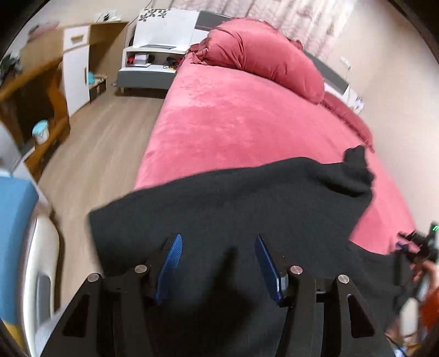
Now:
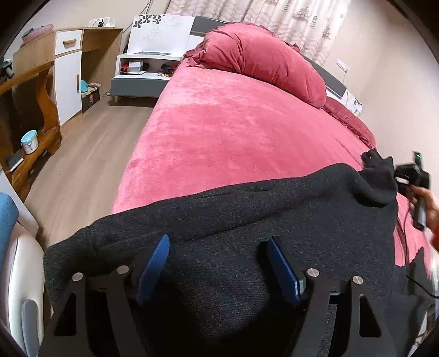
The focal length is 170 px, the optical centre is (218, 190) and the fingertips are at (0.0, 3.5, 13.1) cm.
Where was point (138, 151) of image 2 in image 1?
[152, 145]
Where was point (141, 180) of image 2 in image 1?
[156, 166]
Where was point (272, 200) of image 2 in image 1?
[240, 185]
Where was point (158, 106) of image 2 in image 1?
[165, 107]
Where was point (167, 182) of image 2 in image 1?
[173, 167]
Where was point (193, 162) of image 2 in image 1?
[192, 154]
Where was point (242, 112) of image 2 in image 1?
[234, 112]
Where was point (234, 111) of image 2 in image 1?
[227, 111]
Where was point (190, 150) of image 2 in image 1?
[190, 146]
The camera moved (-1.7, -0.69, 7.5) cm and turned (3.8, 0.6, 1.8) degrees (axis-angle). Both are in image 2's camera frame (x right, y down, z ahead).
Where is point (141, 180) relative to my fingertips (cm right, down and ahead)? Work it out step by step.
Same point in image 1: (156, 166)
Lens distortion: small
Without the rotation = (156, 166) rotated by (-3.8, -0.6, -1.8) degrees = (154, 179)
Disparity in x = 154 - 141 = 13 px
Pixels from centre = 154 - 218 = -64 px
Depth = (focal length × move right - pixels from centre × move ahead) / disparity = (170 × (-1.7) - (-64) × 7.5) / 13 = (-289 - (-480)) / 13 = 191 / 13 = 14.7 cm
Right of the camera ≈ -7.1 cm
Down from the camera ≈ -1.0 cm
Offset = (right, down, depth) - fingertips = (-7.1, -1.0, 14.7) - (0.0, 3.5, 13.1) = (-7.1, -4.5, 1.6) cm
Would the fingertips close on that exact spot? no
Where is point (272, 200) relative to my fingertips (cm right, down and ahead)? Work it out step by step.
Same point in image 1: (240, 185)
Lens distortion: small
Without the rotation = (240, 185) rotated by (-3.8, -0.6, -1.8) degrees = (238, 196)
Disparity in x = 238 - 272 = -34 px
Pixels from centre = 238 - 218 = 20 px
Depth = (focal length × move right - pixels from centre × move ahead) / disparity = (170 × (-1.7) - 20 × 7.5) / (-34) = (-289 - 150) / (-34) = -439 / (-34) = 12.9 cm
Right of the camera ≈ 4.3 cm
Down from the camera ≈ 0.7 cm
Offset = (right, down, depth) - fingertips = (4.3, 0.7, 12.9) - (0.0, 3.5, 13.1) = (4.3, -2.8, -0.2) cm
Would the fingertips close on that exact spot? no
